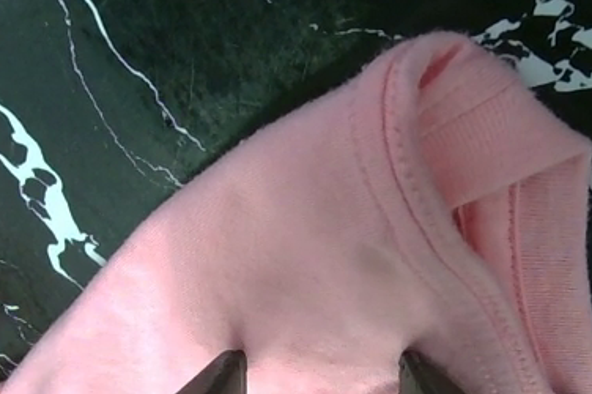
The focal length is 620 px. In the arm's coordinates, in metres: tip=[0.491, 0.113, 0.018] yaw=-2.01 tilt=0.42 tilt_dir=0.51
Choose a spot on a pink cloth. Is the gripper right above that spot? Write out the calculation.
Pink cloth: at (402, 216)
Spot straight below the gripper: (318, 367)
Error right in the image ~ 0.019 m
Error up in the image ~ 0.047 m
Image right, in the arm's axes = (cos(yaw), sin(yaw)) = (cos(-2.01), sin(-2.01)) = (-0.425, -0.905)
Image up, in the arm's axes = (-sin(yaw), cos(yaw)) = (0.905, -0.425)
Move = error right * image right + error up * image up = 0.019 * (-0.425, -0.905) + 0.047 * (0.905, -0.425) = (0.034, -0.037) m
New position = tip + move = (0.491, 0.113) + (0.034, -0.037) = (0.525, 0.076) m
Distance to move = sqrt(0.034**2 + (-0.037)**2) = 0.050 m
Lined up (within 0.02 m)? 0.050 >= 0.02, so no
